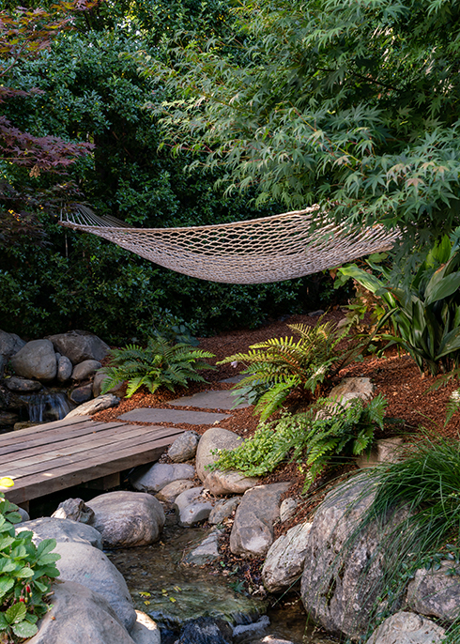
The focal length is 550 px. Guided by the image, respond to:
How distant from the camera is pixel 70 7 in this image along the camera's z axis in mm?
3156

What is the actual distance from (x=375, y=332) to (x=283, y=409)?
72 cm

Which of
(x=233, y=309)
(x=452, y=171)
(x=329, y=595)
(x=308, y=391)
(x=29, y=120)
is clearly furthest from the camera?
(x=233, y=309)

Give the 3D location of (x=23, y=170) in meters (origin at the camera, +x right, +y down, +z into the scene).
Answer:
(-1.88, -1.38, 5.00)

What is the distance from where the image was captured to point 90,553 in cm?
173

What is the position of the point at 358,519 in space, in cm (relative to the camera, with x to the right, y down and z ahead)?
(43, 66, 182)

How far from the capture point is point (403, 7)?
1312 millimetres

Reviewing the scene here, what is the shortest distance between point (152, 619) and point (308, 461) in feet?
2.62

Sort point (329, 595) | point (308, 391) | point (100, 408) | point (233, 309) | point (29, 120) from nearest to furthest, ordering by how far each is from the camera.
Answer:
point (329, 595)
point (308, 391)
point (100, 408)
point (29, 120)
point (233, 309)

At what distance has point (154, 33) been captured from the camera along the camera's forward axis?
5.99 meters

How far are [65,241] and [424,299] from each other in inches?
162

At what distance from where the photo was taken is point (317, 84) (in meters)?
1.61

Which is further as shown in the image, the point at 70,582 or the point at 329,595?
the point at 329,595

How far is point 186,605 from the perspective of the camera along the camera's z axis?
2.01 meters

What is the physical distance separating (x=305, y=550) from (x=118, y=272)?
438 centimetres

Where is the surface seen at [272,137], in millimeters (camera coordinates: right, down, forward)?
(121, -521, 1551)

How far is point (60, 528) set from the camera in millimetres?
2094

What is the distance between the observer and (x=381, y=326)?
136 inches

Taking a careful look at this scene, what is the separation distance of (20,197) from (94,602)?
3945mm

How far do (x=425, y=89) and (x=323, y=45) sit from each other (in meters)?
0.40

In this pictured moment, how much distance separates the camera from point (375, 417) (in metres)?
2.19

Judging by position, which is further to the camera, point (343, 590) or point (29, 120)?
point (29, 120)

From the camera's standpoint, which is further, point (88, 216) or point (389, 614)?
point (88, 216)
